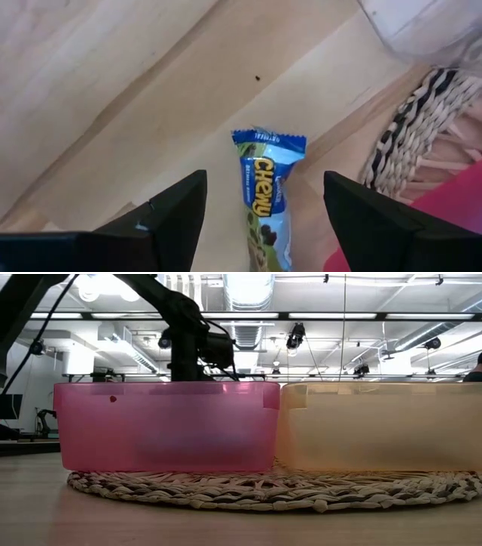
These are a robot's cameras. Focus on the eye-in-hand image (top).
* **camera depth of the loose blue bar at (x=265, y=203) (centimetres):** 13.1
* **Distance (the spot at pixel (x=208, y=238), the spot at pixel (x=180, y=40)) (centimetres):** 12.7
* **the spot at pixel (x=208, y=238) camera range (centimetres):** 16.8
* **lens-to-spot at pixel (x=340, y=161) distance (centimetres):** 15.2
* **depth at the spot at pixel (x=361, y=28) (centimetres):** 12.8
